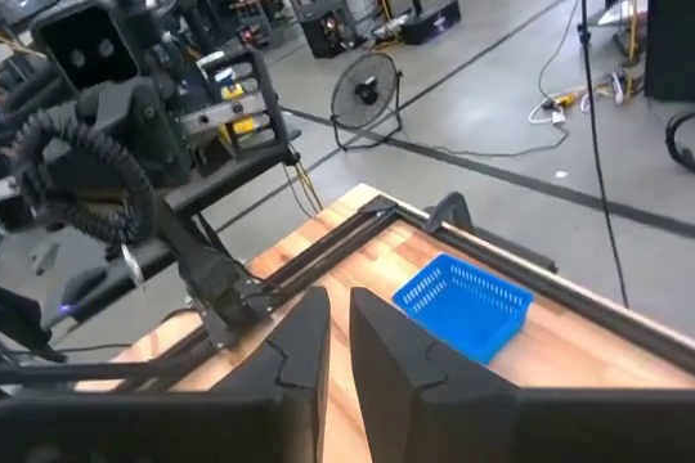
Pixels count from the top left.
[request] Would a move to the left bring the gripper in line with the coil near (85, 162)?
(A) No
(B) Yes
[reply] B
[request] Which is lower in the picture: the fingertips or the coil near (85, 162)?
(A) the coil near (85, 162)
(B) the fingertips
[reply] B
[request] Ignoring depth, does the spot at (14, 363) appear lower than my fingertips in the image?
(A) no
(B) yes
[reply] B
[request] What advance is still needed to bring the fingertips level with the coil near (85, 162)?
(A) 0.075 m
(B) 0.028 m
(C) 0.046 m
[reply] A
